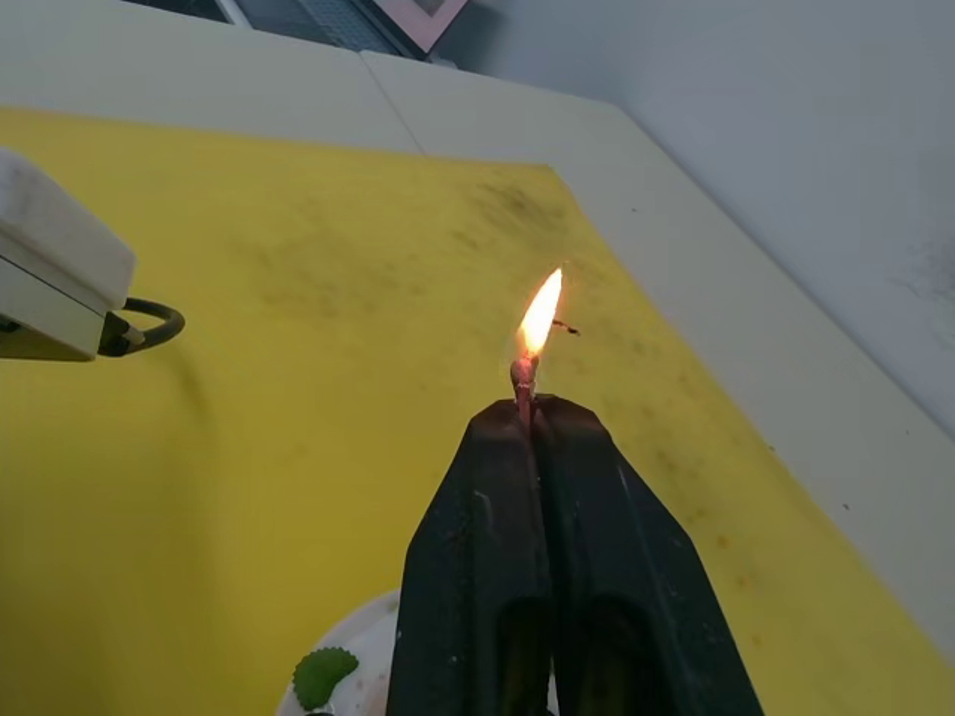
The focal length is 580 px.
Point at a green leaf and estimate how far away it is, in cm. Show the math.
Position in the image: (320, 671)
Edge pixels: (302, 659), (335, 687)
Span in the image = √((335 − 302)² + (687 − 659)²) = 43 px
Actual span ≈ 1.3 cm
Depth = focal length × actual span ÷ span in the image = 580 × 1.3 ÷ 43 = 17.5 cm
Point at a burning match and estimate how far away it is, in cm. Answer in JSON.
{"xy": [534, 327], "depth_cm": 11.1}
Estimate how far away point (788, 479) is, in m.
0.35
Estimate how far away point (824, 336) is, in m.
0.56
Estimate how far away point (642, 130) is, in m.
0.78
